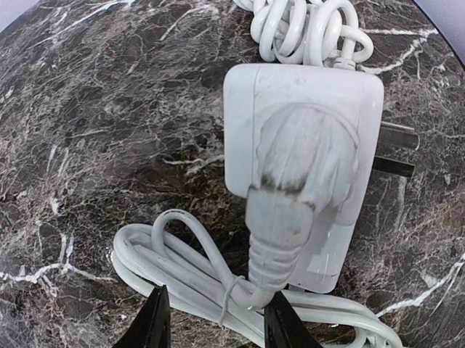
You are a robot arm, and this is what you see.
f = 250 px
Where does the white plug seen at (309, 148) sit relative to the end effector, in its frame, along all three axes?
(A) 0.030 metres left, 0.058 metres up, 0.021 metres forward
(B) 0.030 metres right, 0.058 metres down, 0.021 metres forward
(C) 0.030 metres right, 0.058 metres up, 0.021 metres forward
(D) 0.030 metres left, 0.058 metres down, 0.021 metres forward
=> (C)
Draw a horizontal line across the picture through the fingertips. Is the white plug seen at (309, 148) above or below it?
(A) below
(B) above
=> (B)
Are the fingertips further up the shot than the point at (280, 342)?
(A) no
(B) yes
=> (B)
